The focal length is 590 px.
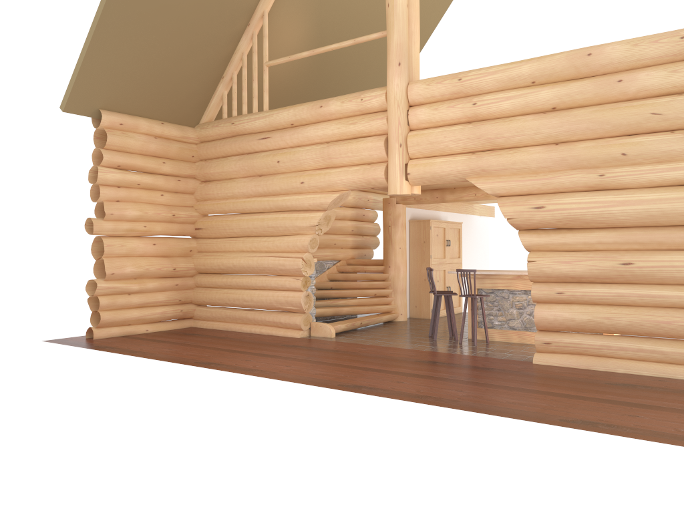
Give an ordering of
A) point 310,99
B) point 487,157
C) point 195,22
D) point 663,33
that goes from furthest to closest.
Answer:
point 310,99 → point 195,22 → point 487,157 → point 663,33

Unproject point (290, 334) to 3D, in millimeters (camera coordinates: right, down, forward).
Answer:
(-997, 1499, 11414)

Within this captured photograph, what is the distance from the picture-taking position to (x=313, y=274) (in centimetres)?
1168

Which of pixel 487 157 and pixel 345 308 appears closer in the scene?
pixel 487 157

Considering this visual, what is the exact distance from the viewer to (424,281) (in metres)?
14.4

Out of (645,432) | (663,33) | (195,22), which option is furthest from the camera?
(195,22)

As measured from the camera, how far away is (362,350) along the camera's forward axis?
9825mm

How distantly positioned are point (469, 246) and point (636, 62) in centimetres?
993

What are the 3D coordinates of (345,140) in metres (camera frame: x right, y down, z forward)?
(0.05, -2.11, 10.80)

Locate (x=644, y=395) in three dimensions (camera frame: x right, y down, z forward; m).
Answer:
(3.42, 1.56, 6.68)

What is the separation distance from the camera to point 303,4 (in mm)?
12787

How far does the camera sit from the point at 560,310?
27.7ft

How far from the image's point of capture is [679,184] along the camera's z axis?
7682 millimetres

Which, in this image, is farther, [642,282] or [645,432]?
[642,282]

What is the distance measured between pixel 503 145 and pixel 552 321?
2727 millimetres

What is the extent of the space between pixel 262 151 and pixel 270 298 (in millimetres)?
3010

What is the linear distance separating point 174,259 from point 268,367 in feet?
17.1

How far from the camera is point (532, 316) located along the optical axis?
1042 cm

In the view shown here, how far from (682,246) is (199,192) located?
930 cm

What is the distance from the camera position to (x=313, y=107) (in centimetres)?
1110

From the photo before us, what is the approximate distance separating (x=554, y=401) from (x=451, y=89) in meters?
5.24

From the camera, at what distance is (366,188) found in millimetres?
10530

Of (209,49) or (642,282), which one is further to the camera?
(209,49)
